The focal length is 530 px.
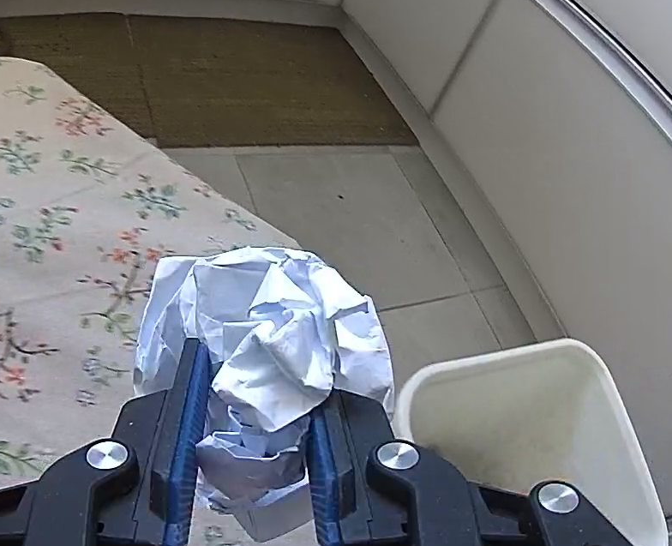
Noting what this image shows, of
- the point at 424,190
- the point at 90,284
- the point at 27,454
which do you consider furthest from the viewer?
the point at 424,190

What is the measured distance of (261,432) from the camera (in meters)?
0.10

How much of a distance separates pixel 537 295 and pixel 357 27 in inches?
27.13

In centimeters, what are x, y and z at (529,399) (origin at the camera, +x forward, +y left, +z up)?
(44.3, -17.4, -11.4)

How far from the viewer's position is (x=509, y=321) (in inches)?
31.18

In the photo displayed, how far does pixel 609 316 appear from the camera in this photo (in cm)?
62.0

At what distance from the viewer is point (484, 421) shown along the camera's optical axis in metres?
0.45

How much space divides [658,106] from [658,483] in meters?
0.46

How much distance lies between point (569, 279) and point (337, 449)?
0.67 metres

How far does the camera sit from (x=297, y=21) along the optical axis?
1.06 metres

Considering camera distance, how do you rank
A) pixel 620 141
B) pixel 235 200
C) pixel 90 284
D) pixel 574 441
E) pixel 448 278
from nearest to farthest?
pixel 90 284, pixel 574 441, pixel 620 141, pixel 235 200, pixel 448 278

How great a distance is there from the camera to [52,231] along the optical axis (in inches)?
11.43

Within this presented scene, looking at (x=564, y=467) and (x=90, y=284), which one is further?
(x=564, y=467)

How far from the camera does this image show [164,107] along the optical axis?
78.1 centimetres

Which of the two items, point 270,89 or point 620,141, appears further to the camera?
point 270,89

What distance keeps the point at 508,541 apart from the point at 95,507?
6.0 centimetres

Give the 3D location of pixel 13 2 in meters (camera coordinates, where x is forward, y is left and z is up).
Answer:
(0.740, 0.576, 0.492)

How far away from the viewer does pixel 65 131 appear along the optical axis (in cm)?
35.0

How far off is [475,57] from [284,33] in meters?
0.46

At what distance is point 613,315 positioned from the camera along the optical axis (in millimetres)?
616

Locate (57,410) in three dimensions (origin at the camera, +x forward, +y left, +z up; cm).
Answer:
(24.1, 14.1, -7.4)

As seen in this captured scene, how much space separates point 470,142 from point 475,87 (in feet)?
0.29

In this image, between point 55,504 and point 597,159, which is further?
point 597,159
